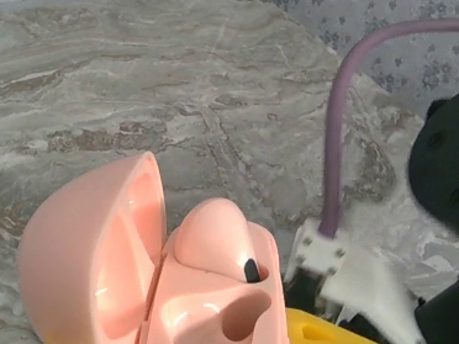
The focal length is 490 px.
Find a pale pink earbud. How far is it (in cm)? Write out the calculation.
Location: (214, 238)
Edge pixels: (181, 225), (252, 246)
Size in the image = √((252 - 181)² + (246 - 225)²) = 74 px
True size ≈ 1.3 cm
Depth = focal length × true size / size in the image = 490 × 1.3 / 74 = 8.6 cm
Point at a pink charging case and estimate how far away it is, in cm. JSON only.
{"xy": [109, 297], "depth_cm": 6.4}
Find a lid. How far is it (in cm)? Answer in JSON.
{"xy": [90, 250], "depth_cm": 5.7}
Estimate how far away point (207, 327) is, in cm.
7.3
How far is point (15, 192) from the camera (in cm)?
38.2
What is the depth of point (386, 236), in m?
0.489
